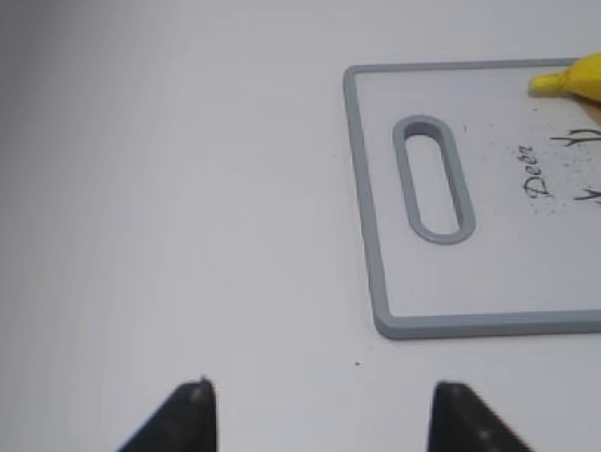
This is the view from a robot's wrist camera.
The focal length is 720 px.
How long would a straight line from the spot at pixel (x=395, y=177) to the spot at pixel (x=335, y=303) be?
[a] 10 cm [b] 14 cm [c] 7 cm
[a] 10 cm
Guess how far the spot at pixel (x=395, y=177) is from the lens.
[a] 46 cm [b] 30 cm
[a] 46 cm
How much distance separates the camera from the spot at pixel (x=490, y=439)?
[a] 10 cm [b] 5 cm [c] 7 cm [d] 3 cm
[a] 10 cm
Could you estimate how far the spot at pixel (x=283, y=282) is from the camera?
[a] 4 cm [b] 19 cm [c] 41 cm [d] 9 cm
[c] 41 cm
Let me know the depth of the spot at pixel (x=175, y=307).
[a] 40 cm [b] 20 cm
[a] 40 cm
